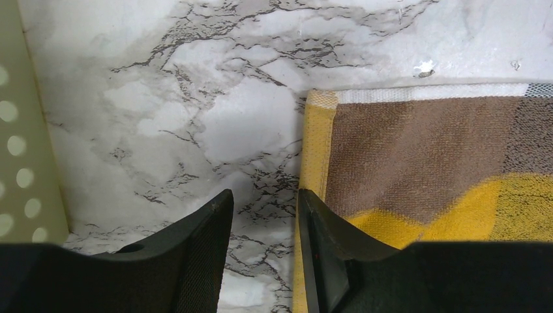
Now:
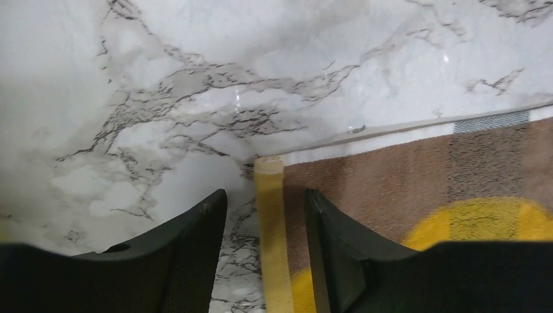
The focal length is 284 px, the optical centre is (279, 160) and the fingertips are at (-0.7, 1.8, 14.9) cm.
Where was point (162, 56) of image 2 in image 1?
out of view
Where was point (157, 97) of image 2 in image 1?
[220, 13]
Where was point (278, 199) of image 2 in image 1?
[326, 138]
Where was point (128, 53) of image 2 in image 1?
out of view
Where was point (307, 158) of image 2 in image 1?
[364, 98]
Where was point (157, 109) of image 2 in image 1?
[218, 27]
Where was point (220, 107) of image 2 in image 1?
[283, 32]
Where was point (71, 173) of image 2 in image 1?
[123, 86]
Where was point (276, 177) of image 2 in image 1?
[328, 112]
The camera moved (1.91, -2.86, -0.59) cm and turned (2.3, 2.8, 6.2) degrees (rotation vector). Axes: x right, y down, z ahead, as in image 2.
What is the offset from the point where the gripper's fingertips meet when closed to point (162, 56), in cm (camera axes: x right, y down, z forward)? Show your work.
Match in image 1: out of view, so can't triangulate
Depth by eye ≈ 13.4 cm
Right of the camera = (x - centre x) · depth / focal length = (162 - 279) · 13.4 / 284 = -5.5 cm
Down from the camera = (y - centre y) · depth / focal length = (56 - 160) · 13.4 / 284 = -4.9 cm
From the fingertips = (right, down, depth) - fingertips = (-5.5, -4.9, 13.4) - (-0.7, 1.8, 14.9) = (-4.8, -6.7, -1.5) cm
Between the fingers? no
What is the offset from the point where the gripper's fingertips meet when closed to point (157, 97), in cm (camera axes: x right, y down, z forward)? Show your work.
Match in image 1: (220, 13)
Lens distortion: small
With the camera's turn undone = (220, 13) rotated by (-2.3, -2.8, -6.2) degrees = (192, 33)
Parallax in y = 33 - 97 = -64 px
Pixels from centre = 33 - 160 = -127 px
Depth = (focal length · move down - pixels from centre · move ahead) / parallax = (284 · (-2.86) - (-127) · (-0.59)) / (-64) = (-812.24 - 74.93) / (-64) = -887.17 / (-64) = 13.9 cm
Right of the camera = (x - centre x) · depth / focal length = (157 - 279) · 13.9 / 284 = -6.0 cm
Down from the camera = (y - centre y) · depth / focal length = (97 - 160) · 13.9 / 284 = -3.1 cm
From the fingertips = (right, down, depth) - fingertips = (-6.0, -3.1, 13.9) - (-0.7, 1.8, 14.9) = (-5.3, -4.9, -1.0) cm
Between the fingers? no
